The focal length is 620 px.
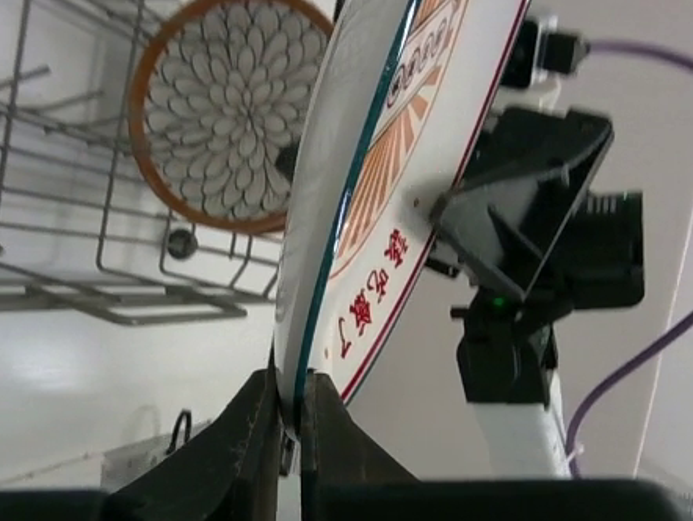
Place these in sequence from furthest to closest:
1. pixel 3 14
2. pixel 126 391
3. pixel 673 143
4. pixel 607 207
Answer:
pixel 673 143 → pixel 126 391 → pixel 3 14 → pixel 607 207

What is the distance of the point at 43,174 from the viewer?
492 millimetres

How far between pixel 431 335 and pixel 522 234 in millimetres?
782

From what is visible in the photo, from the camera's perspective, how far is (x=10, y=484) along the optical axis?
1.684 ft

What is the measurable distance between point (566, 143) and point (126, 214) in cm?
42.5

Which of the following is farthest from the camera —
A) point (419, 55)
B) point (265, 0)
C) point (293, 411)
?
point (265, 0)

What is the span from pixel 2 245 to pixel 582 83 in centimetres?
88.8

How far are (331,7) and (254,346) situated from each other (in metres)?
0.517

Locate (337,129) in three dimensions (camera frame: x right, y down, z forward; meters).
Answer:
(-0.002, -0.028, 0.136)

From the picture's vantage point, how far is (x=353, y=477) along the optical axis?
7.8 cm

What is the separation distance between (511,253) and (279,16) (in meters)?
0.325

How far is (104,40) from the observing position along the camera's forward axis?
0.532 m

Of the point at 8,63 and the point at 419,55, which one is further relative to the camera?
the point at 8,63

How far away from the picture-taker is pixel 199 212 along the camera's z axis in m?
0.536

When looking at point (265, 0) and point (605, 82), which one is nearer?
point (265, 0)

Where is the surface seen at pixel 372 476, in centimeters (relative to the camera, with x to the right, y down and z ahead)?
(0.3, 2.8, 7.8)

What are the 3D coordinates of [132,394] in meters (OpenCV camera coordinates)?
(-0.235, 0.147, 0.654)

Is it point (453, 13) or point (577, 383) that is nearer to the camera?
point (453, 13)

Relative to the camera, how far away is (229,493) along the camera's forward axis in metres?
0.070

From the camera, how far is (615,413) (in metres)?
0.959

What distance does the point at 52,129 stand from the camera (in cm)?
48.6

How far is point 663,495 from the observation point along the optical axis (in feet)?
0.113

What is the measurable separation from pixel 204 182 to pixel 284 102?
100mm
